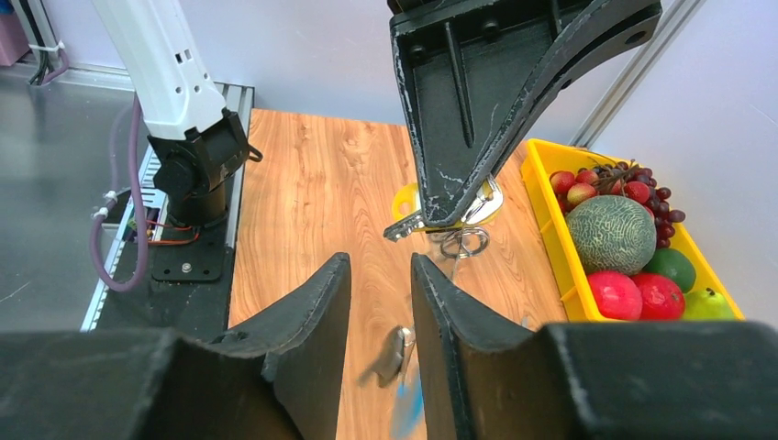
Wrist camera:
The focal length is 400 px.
Q1. Along the approach direction, how far is the blurred grey key near <397, 354> past the fingertips? A rough figure will do.
A1. approximately 3 inches

Q2. left shift needed to align gripper with the yellow-headed key near <409, 205>?
A2. no

Q3. Checking alignment with the blurred grey key near <397, 354>: does the arm go left or right?
A3. right

